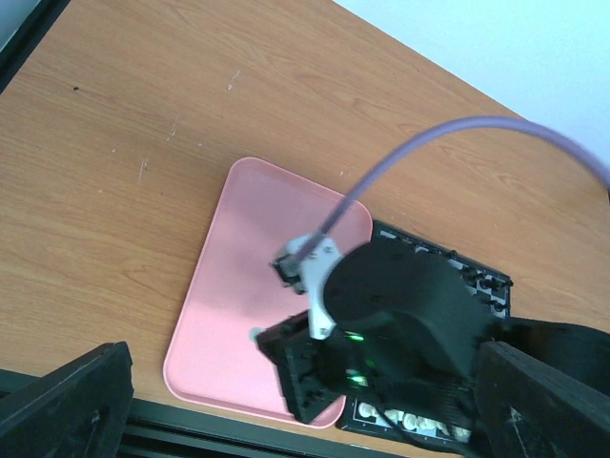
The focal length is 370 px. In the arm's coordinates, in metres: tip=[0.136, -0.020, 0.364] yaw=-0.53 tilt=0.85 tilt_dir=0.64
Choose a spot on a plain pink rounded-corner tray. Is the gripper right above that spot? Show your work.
Plain pink rounded-corner tray: pixel (214, 366)
Going straight down, the gripper lands at: (173, 359)
Gap right in the image ≈ 0.045 m
Gap up in the image ≈ -0.008 m
Image right, in the arm's axes = (cos(yaw), sin(yaw)) = (cos(-0.53), sin(-0.53)) = (0.863, -0.506)
Image up, in the arm's axes = (-sin(yaw), cos(yaw)) = (0.506, 0.863)
Move = gap right × image right + gap up × image up = 0.045 × (0.863, -0.506) + (-0.008) × (0.506, 0.863) = (0.035, -0.030) m
Target = tip + move = (0.136, -0.020) + (0.035, -0.030) = (0.171, -0.050) m
Distance to move = √(0.035² + (-0.030)²) = 0.046 m
Lined up (within 0.02 m)? 0.046 ≥ 0.02, so no
